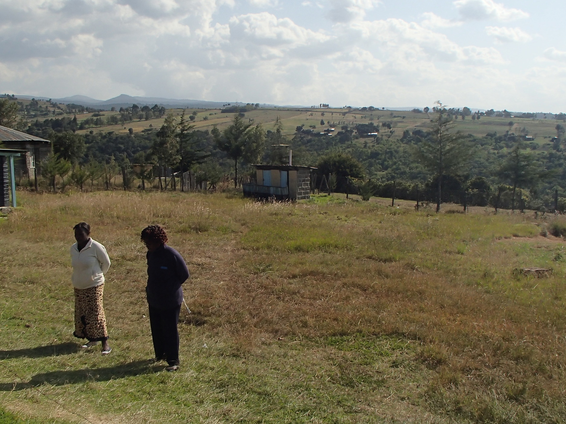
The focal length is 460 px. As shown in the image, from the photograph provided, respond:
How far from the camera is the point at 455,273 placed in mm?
9657

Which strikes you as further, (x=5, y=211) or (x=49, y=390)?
(x=5, y=211)

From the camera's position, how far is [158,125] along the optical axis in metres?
73.2

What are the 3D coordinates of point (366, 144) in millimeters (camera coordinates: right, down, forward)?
(10358, -8411, 58411)

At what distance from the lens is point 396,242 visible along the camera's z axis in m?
12.4

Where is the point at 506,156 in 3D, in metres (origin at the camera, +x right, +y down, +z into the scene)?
(16.88, -4.24, 35.69)

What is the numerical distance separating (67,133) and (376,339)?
36.0 metres

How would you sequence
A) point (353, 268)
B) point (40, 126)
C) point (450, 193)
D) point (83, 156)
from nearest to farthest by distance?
point (353, 268) < point (450, 193) < point (83, 156) < point (40, 126)

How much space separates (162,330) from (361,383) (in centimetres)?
221

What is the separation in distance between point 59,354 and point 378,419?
355 centimetres

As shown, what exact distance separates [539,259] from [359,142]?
53.2 m

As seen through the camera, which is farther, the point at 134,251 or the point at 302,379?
the point at 134,251

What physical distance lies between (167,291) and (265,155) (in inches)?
1223

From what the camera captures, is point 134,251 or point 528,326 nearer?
point 528,326

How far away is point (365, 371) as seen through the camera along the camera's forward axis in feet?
16.9

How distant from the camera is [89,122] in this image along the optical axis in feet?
247

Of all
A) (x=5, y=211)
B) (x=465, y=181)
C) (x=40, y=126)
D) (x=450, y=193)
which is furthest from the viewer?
(x=40, y=126)

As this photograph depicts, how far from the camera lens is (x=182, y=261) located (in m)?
4.91

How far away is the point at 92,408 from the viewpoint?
3.94 meters

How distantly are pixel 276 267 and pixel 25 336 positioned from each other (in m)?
5.09

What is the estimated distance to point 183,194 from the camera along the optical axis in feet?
77.4

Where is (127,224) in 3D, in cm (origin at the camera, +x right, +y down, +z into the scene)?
(-476, 38, 1404)

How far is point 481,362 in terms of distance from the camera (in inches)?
211
